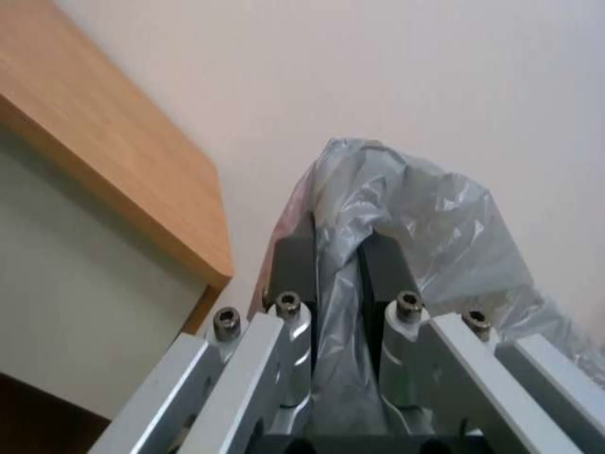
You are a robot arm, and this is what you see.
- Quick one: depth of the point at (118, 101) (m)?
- approx. 0.359 m
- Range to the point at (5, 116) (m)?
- approx. 0.179 m
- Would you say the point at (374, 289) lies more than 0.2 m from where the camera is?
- no
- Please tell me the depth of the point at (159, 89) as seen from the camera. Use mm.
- approx. 507 mm
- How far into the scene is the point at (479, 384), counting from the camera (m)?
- approx. 0.066 m
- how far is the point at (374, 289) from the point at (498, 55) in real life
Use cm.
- approx. 78.4 cm
